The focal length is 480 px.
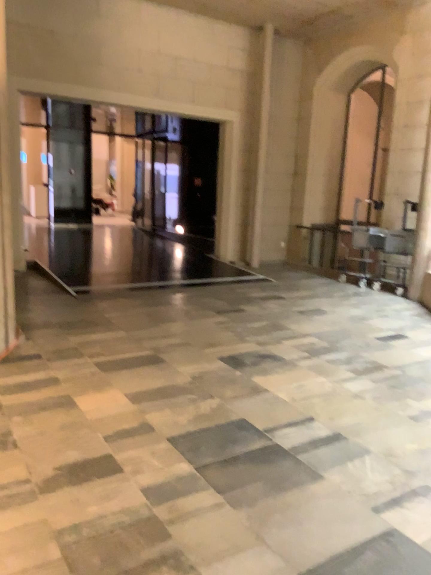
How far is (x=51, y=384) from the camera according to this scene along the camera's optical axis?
3.65m

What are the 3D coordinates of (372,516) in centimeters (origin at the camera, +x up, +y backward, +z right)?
(-111, -230, 75)

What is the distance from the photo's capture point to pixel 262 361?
434cm

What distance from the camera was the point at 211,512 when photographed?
2.27m

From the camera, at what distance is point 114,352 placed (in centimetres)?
437

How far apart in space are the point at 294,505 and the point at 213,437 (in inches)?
29.1

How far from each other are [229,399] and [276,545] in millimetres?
1484

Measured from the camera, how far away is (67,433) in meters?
2.94

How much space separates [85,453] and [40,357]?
170 centimetres

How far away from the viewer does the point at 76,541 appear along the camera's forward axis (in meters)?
2.05

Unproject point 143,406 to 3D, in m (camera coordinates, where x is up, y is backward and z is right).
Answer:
(-0.85, -3.34, -0.51)

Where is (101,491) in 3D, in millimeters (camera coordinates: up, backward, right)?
(-1034, -2387, -579)

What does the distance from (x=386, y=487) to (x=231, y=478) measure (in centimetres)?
83

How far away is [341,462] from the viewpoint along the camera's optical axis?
275 centimetres

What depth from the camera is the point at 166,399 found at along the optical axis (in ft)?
11.4

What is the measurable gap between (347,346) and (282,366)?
1.00m

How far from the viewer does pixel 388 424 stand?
3244 mm
